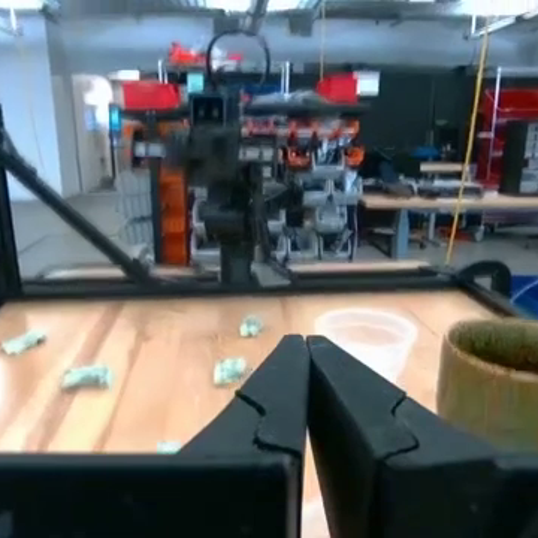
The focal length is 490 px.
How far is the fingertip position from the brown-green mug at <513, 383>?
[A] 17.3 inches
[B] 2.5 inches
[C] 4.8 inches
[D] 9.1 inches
D
